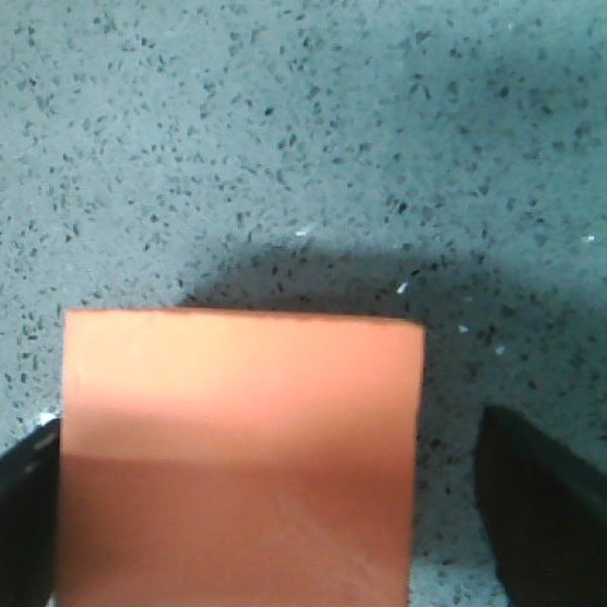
Q1. Along the hand's own axes, what displacement gets it to the orange block? Roughly is fine. Reply in plain English.
A1. Your fingertips get to the orange block if you move the hand 1cm left, 2cm up and 2cm back.

